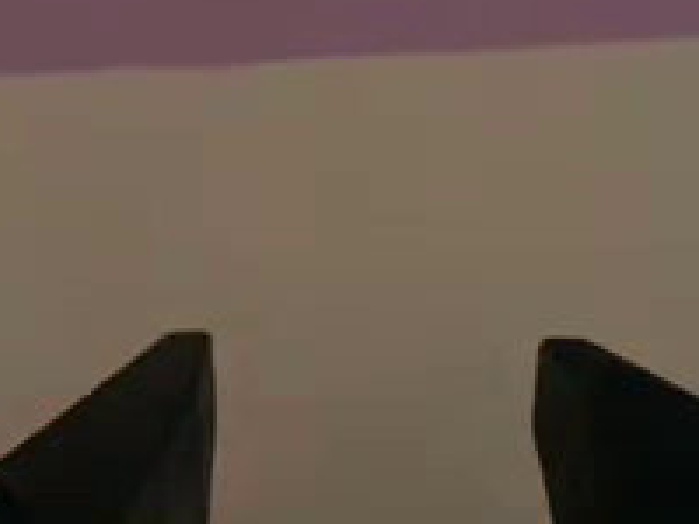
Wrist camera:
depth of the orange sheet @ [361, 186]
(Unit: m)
0.148 meters from the camera.
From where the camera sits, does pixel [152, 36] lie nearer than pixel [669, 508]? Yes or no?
No.
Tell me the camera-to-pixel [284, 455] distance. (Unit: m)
The camera is 0.138 meters from pixel [284, 455].
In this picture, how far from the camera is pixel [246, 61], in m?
Its depth is about 0.150 meters.
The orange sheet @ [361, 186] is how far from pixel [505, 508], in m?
My estimate is 0.044 meters.
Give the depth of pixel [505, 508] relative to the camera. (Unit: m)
0.141 meters from the camera.
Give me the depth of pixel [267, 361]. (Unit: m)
Depth: 0.140 meters.
